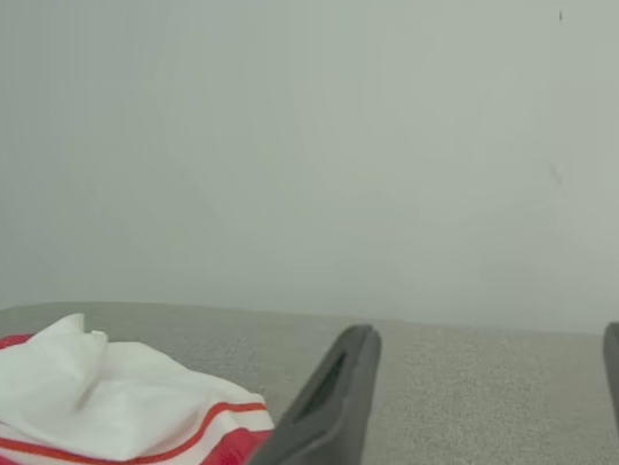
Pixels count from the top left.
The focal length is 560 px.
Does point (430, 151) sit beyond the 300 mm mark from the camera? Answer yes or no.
Yes
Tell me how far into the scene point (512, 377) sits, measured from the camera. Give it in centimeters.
34.4 cm
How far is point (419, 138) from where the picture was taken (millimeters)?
628 mm
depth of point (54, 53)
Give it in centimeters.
67.9 cm
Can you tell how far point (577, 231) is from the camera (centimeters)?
62.2 cm
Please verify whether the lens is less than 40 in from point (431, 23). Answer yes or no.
Yes
